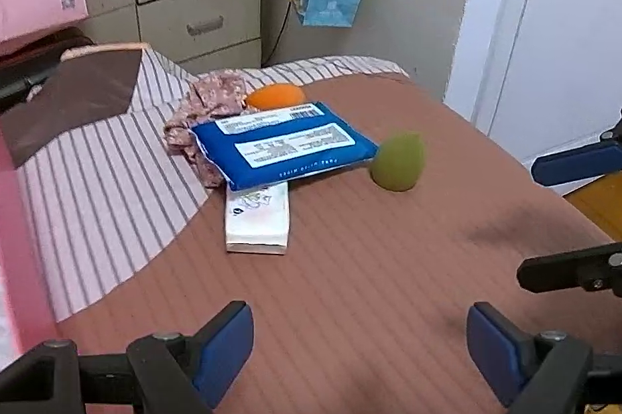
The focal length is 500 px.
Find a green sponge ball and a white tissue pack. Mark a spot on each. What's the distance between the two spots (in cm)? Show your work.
Green sponge ball: at (399, 161), depth ≈ 37.7 cm
White tissue pack: at (258, 221), depth ≈ 33.2 cm
Gap across the image ≈ 10.7 cm
Depth gap = 37.7 - 33.2 = 4.5 cm
Distance = √(gap across the image² + depth gap²) = √(10.7² + 4.5²) = 11.6 cm
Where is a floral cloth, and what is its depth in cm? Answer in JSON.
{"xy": [211, 110], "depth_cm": 39.1}
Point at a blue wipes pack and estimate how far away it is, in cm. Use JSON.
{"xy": [285, 144], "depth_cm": 36.7}
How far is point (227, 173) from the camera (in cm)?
33.1
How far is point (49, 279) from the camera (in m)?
0.293
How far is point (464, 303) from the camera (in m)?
0.323
